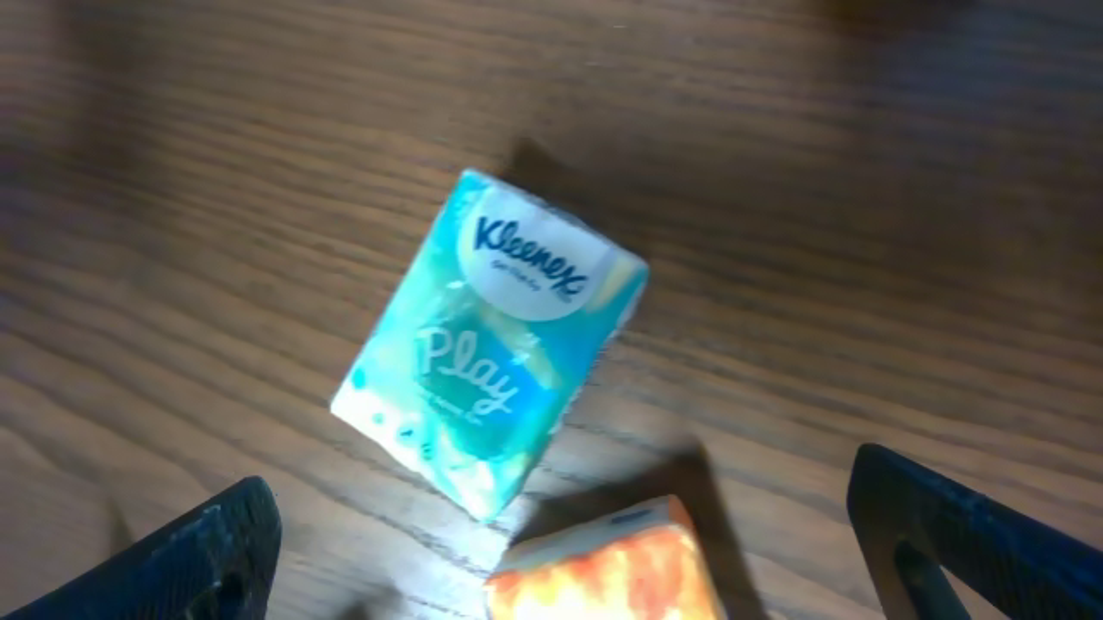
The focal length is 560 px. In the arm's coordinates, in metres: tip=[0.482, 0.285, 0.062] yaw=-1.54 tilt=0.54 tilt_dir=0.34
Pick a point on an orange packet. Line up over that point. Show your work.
Orange packet: at (612, 560)
Spot straight below the gripper: (588, 450)
Gap right in the image ≈ 0.008 m
Gap up in the image ≈ -0.020 m
Image right, in the arm's axes = (cos(yaw), sin(yaw)) = (cos(-1.54), sin(-1.54)) = (0.031, -1.000)
Image up, in the arm's axes = (-sin(yaw), cos(yaw)) = (1.000, 0.031)
Move = gap right × image right + gap up × image up = 0.008 × (0.031, -1.000) + (-0.020) × (1.000, 0.031) = (-0.020, -0.009) m
Goal = tip + move = (0.482, 0.285) + (-0.020, -0.009) = (0.462, 0.276) m
Length of the move = √((-0.020)² + (-0.009)²) = 0.022 m
Lined up before the move (within 0.02 m)? 0.022 ≥ 0.02, so no
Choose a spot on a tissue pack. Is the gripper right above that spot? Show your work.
Tissue pack: at (493, 360)
Spot straight below the gripper: (588, 450)
Gap right in the image ≈ -0.019 m
Gap up in the image ≈ 0.026 m
Image right, in the arm's axes = (cos(yaw), sin(yaw)) = (cos(-1.54), sin(-1.54)) = (0.031, -1.000)
Image up, in the arm's axes = (-sin(yaw), cos(yaw)) = (1.000, 0.031)
Move = gap right × image right + gap up × image up = -0.019 × (0.031, -1.000) + 0.026 × (1.000, 0.031) = (0.025, 0.020) m
Goal = tip + move = (0.482, 0.285) + (0.025, 0.020) = (0.507, 0.305) m
Length of the move = √(0.025² + 0.020²) = 0.032 m
Lined up (within 0.02 m)? 0.032 ≥ 0.02, so no
